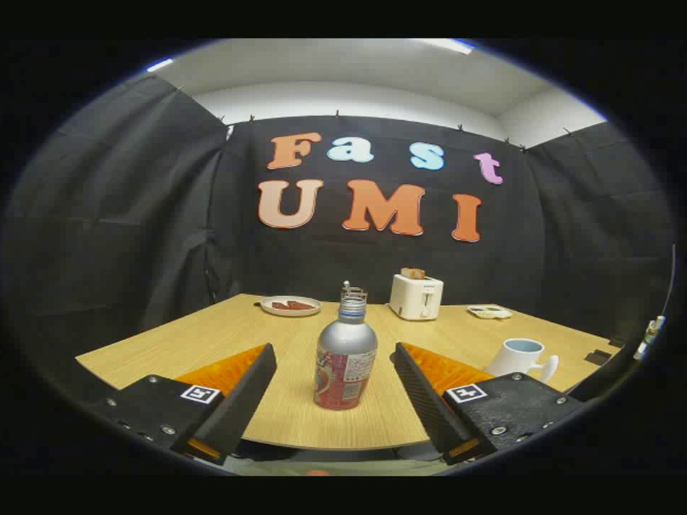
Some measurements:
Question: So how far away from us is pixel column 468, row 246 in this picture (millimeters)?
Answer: 859

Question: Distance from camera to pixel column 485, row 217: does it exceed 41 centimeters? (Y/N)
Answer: Y

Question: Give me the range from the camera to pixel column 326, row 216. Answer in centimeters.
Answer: 90

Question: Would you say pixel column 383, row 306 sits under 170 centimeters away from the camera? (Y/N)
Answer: Y

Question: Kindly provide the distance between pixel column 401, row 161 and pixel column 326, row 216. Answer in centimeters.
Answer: 41

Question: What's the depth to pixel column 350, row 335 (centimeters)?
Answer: 23

